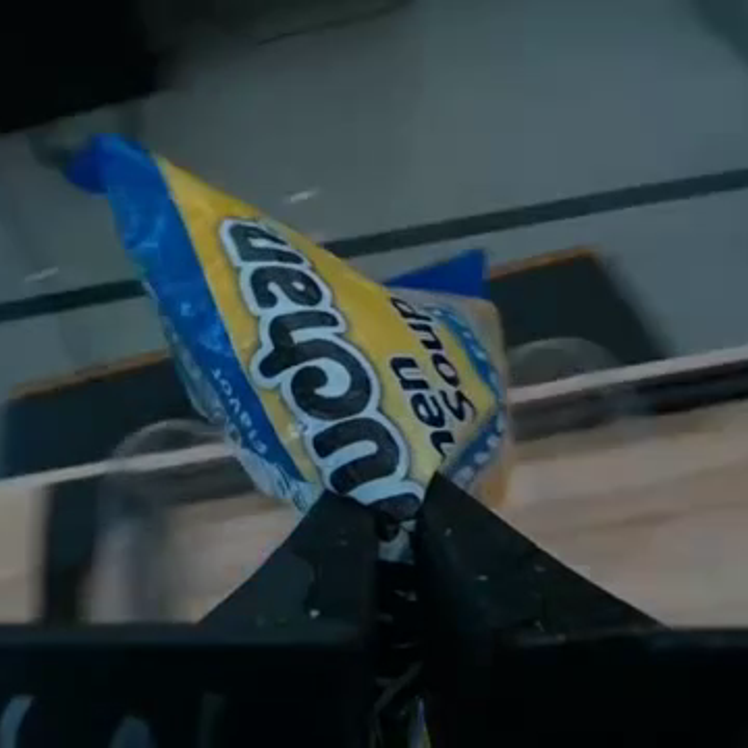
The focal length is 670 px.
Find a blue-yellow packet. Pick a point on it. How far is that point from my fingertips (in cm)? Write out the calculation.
Where the fingertips would meet: at (391, 498), depth ≈ 11.0 cm
Blue-yellow packet: at (339, 366), depth ≈ 9.9 cm
Ahead = object depth - fingertip depth = 9.9 - 11.0 = -1.1 cm
Right of the fingertips ≈ -0.8 cm
Down from the fingertips ≈ -2.1 cm
Distance = √(ahead² + right² + down²) = √((-1.1)² + (-0.8)² + (-2.1)²) = 2.5 cm
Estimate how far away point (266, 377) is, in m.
0.098
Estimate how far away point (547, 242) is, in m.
1.751
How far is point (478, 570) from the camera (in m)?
0.068
